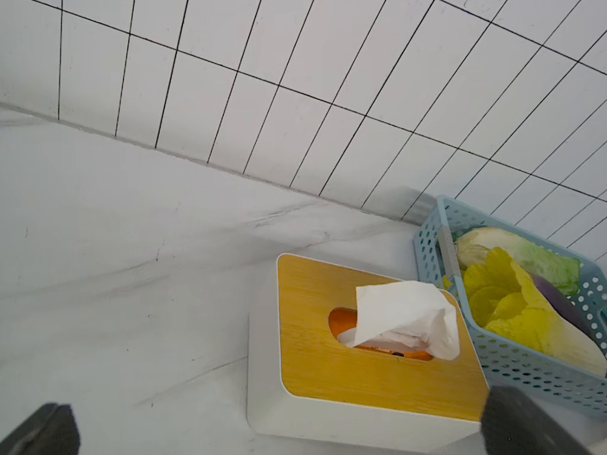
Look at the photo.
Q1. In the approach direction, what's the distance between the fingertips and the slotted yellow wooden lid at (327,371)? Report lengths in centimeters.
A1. 17.0

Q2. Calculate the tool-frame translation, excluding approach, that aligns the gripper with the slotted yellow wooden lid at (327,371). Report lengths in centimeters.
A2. 5.7 to the right and 18.7 down

